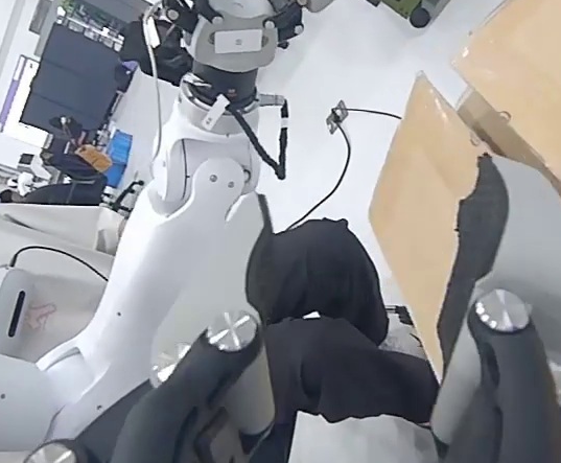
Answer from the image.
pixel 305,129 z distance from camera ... 2308 millimetres
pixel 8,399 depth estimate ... 491 millimetres
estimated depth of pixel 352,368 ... 820 millimetres
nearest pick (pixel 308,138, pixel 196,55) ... pixel 196,55
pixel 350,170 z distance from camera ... 1896 millimetres
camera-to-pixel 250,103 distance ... 464 millimetres
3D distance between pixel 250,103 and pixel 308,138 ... 1830 millimetres
